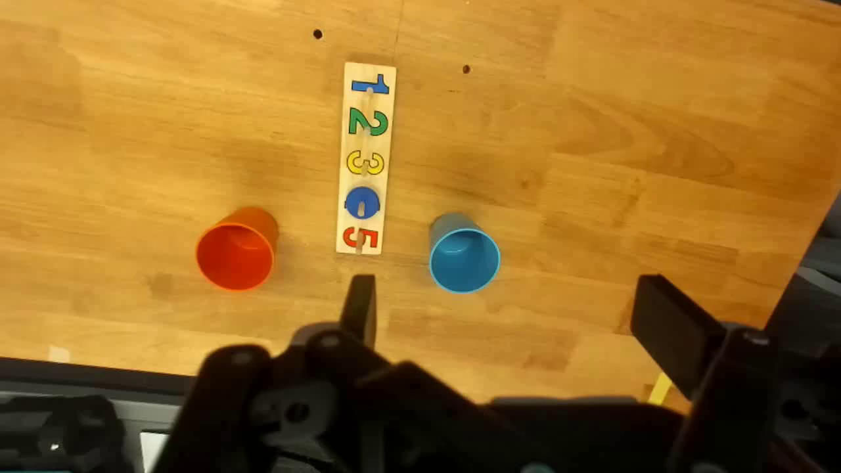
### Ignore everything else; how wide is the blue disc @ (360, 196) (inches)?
1.5 inches

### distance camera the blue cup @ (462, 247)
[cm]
60.1 centimetres

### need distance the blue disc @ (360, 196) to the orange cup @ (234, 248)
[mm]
158 millimetres

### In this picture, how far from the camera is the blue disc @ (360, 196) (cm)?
55.8 centimetres

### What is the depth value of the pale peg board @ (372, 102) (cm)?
52.5 centimetres

